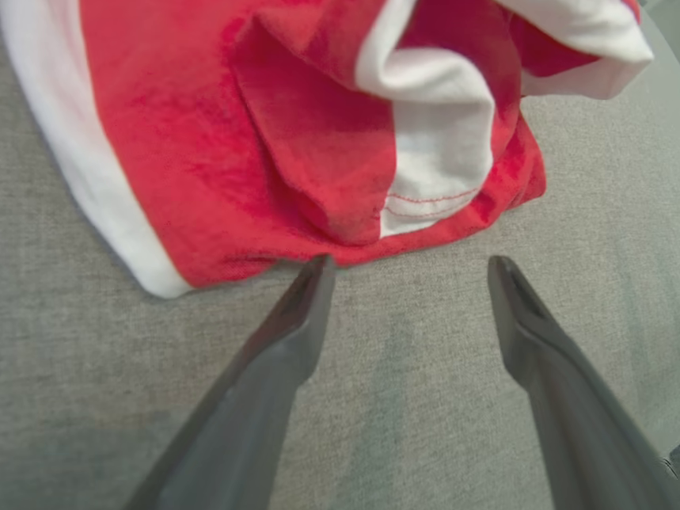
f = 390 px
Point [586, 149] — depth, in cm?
20.8 cm
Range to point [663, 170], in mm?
250 mm
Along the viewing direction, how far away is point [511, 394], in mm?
146 mm
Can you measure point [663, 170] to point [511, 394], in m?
0.233 m
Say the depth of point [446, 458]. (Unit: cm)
13.0 cm
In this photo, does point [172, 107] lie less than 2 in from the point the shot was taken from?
no
